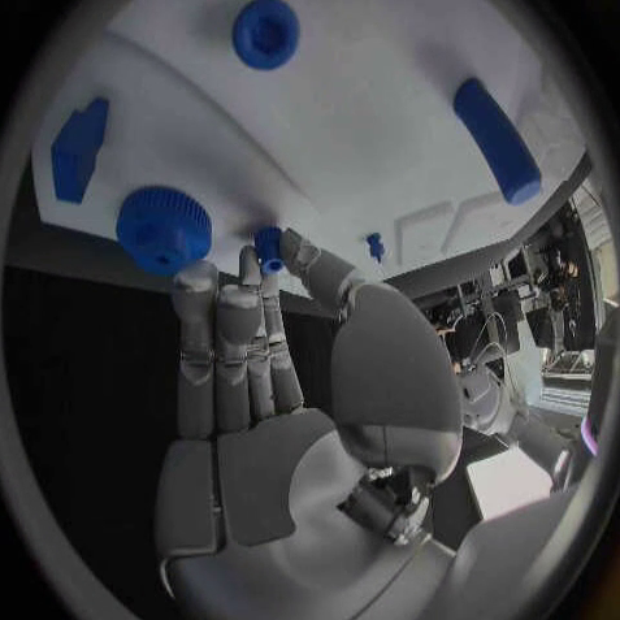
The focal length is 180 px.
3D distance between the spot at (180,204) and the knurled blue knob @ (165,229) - 13 mm
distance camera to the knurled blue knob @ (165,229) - 69 mm
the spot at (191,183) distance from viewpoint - 68 mm
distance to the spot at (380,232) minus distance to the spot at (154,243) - 83 mm
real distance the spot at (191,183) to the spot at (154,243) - 32 mm
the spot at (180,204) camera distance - 69 mm
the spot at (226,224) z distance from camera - 105 mm
